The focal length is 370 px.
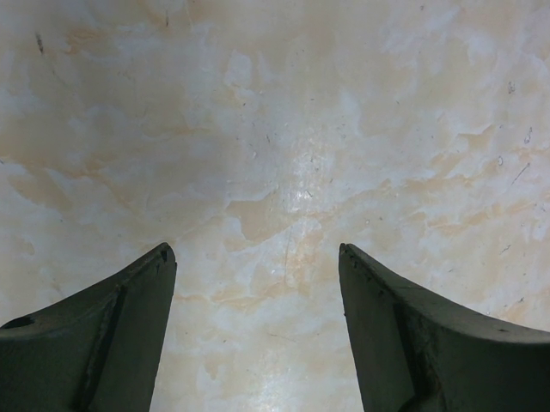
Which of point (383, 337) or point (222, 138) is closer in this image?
point (383, 337)

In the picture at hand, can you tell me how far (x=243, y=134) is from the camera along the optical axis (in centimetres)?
19.5

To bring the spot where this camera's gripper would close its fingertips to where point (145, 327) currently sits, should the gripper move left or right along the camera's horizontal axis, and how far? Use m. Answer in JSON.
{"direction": "left", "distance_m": 0.030}

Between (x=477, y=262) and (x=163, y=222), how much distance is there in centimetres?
22.1

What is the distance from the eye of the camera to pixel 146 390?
11.0 cm

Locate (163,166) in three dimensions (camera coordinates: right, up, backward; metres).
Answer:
(-0.057, 0.020, -0.187)

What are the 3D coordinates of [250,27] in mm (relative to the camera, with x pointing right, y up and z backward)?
(-12, 88, -181)

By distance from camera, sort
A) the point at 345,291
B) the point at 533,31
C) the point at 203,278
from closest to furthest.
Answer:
the point at 345,291
the point at 203,278
the point at 533,31

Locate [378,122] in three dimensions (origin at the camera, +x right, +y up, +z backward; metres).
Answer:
(0.059, 0.048, -0.217)

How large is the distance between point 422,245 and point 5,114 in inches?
9.77

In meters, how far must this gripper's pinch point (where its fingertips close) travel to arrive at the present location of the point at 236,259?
0.068

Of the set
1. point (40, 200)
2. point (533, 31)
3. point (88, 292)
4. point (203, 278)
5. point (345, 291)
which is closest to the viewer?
point (88, 292)

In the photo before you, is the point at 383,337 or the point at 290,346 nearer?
the point at 383,337

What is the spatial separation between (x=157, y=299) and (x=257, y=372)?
0.146 m

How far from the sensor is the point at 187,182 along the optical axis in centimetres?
19.3

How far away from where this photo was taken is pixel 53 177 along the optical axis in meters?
0.172

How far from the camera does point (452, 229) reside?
0.257 m

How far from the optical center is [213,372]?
231 millimetres

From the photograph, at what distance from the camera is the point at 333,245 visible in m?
0.231

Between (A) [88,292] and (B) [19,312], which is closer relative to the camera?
(A) [88,292]

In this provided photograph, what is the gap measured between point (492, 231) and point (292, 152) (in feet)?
0.541

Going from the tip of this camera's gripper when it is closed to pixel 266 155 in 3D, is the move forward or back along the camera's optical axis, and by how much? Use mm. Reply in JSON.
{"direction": "forward", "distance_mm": 53}

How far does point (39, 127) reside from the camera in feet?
0.539

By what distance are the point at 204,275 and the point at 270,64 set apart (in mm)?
120

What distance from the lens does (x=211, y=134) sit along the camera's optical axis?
0.190 meters

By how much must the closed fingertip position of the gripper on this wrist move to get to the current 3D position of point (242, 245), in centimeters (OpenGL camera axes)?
(-1.1, -0.4, -6.4)
